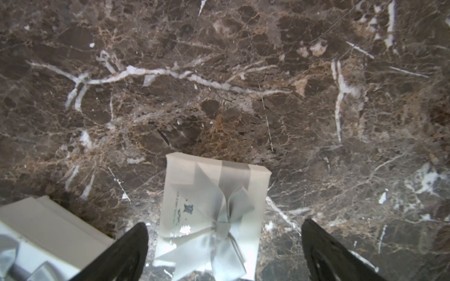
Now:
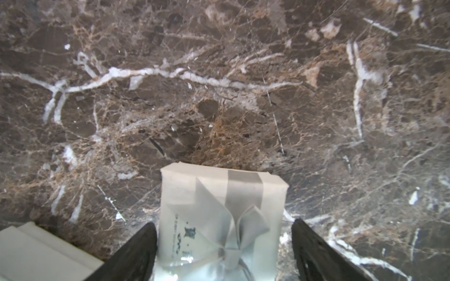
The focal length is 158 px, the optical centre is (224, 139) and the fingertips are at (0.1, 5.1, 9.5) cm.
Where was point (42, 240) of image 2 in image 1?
[56, 211]
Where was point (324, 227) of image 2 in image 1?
[305, 218]
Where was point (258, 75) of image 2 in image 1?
[255, 82]
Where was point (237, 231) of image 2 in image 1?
[227, 208]
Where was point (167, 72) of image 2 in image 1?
[177, 73]
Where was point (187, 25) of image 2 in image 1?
[197, 35]
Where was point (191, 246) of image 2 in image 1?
[189, 220]
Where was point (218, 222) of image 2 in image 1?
[212, 200]
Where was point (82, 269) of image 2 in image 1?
[90, 239]
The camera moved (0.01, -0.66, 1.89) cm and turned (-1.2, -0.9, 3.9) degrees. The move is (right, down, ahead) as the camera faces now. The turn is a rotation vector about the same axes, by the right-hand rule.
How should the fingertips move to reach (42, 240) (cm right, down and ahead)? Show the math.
In image 1: (56, 211)
Lens distortion: small
Corrected for the turn = (56, 211) rotated by (1.2, 0.9, -3.9) degrees = (68, 217)
Disparity in x = 68 - 42 = 26 px
Pixels from centre = 68 - 224 = -156 px
Depth = (focal length * move right - pixels from centre * move ahead) / disparity = (158 * 0.01 - (-156) * 1.89) / 26 = (1.58 - (-294.84)) / 26 = 296.42 / 26 = 11.4 cm
Right of the camera ~ -13.2 cm
Down from the camera ~ 6.8 cm
From the fingertips = (right, down, depth) - fingertips = (-13.2, 6.8, 11.4) - (0.1, 5.1, 9.5) = (-13.3, 1.7, 1.9) cm
Between the fingers? no
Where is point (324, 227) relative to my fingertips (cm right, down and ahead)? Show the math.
In image 1: (305, 218)
Lens distortion: small
Corrected for the turn = (305, 218) rotated by (1.2, 0.9, -3.9) degrees = (312, 209)
Disparity in y = 209 - 227 = -18 px
Pixels from centre = 209 - 139 = 70 px
Depth = (focal length * move down - pixels from centre * move ahead) / disparity = (158 * (-0.66) - 70 * 1.89) / (-18) = (-104.28 - 132.3) / (-18) = -236.58 / (-18) = 13.1 cm
Right of the camera ~ 8.4 cm
Down from the camera ~ 6.8 cm
From the fingertips = (right, down, depth) - fingertips = (8.4, 6.8, 13.1) - (0.1, 5.1, 9.5) = (8.3, 1.7, 3.6) cm
Between the fingers? no
